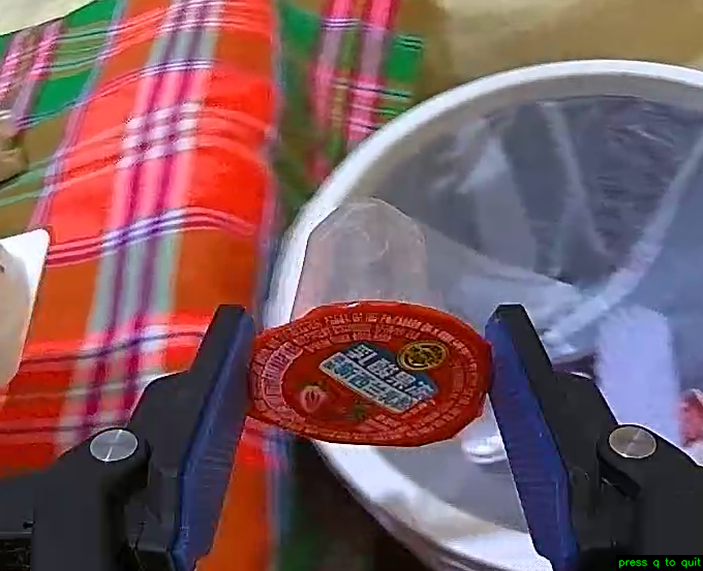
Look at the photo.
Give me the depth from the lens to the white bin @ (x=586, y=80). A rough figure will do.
285 mm.

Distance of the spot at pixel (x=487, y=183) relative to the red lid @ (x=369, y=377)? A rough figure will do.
223 mm.

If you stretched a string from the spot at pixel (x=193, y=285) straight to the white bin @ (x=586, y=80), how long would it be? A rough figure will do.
207 mm.

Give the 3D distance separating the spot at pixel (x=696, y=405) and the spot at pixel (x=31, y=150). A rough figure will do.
397 mm.

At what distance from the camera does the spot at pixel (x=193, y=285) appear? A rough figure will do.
250 mm.

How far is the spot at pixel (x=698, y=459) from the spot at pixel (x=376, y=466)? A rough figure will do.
168 mm.

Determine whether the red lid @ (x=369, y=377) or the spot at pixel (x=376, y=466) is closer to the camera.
The red lid @ (x=369, y=377).

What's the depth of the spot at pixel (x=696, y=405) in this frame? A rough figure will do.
275 mm.

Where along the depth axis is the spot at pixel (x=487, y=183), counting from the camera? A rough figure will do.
317 mm.

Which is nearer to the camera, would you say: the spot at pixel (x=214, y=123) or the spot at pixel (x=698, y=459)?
The spot at pixel (x=698, y=459).

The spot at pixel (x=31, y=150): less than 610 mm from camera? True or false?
True.

